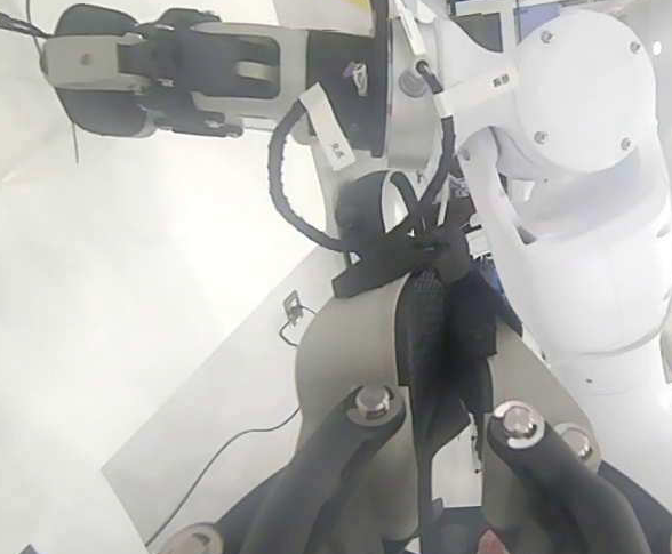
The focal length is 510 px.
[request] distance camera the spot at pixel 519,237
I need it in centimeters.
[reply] 27 cm
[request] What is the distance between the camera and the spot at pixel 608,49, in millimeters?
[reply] 217 mm
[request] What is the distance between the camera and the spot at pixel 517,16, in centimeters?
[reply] 538 cm
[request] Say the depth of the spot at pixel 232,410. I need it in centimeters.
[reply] 169 cm
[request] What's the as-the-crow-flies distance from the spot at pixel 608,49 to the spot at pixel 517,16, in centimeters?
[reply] 616 cm
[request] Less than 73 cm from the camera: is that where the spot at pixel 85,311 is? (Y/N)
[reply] Y
